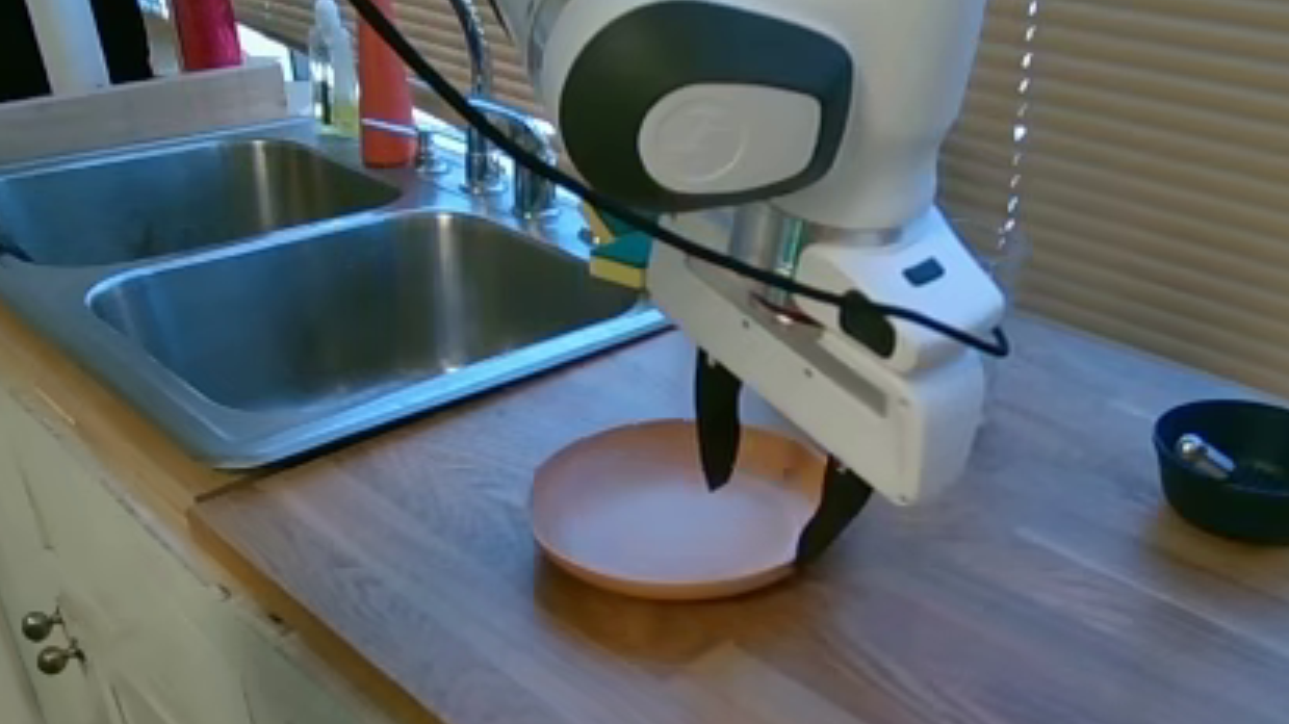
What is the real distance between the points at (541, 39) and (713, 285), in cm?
17.9
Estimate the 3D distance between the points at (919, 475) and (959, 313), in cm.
7.5
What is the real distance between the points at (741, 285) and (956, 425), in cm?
13.1
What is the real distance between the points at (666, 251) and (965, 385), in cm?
18.1
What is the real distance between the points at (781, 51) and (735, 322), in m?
0.192
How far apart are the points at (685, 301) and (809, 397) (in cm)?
9.3
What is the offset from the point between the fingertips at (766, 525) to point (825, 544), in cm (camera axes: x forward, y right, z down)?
-5.3, 2.9, 0.9
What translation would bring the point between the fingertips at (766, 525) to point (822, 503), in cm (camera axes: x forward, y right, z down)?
-6.5, 2.7, -1.2
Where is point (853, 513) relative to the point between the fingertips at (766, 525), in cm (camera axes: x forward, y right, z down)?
-6.6, 4.3, -0.7
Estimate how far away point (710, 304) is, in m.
0.618
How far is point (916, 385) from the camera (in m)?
0.523
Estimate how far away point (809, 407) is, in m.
0.591
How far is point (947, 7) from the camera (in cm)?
45.1
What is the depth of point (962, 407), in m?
0.539
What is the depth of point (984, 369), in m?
0.544
